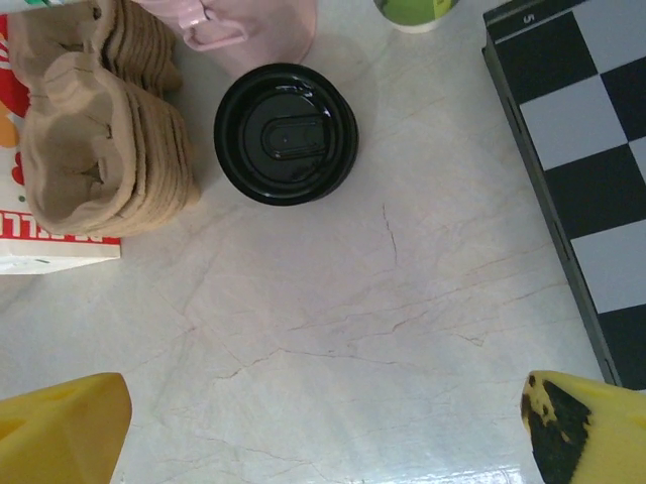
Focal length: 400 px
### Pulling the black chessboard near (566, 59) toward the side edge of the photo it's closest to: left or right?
Right.

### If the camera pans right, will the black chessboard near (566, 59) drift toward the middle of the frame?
Yes.

